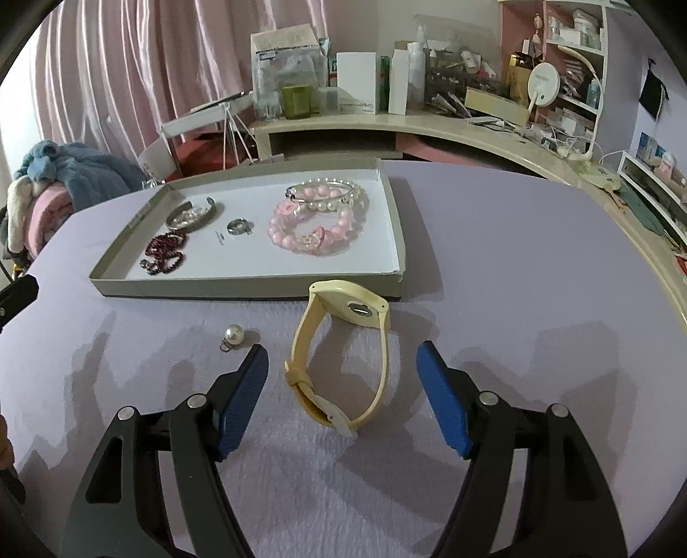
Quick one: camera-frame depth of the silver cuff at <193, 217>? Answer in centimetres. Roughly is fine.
27cm.

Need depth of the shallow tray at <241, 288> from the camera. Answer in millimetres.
171mm.

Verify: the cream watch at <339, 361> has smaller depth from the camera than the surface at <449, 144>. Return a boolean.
True

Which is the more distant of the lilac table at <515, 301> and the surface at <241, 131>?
The surface at <241, 131>.

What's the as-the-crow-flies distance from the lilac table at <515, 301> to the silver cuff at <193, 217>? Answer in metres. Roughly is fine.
0.33m.

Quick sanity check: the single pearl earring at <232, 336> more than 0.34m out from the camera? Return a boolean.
False

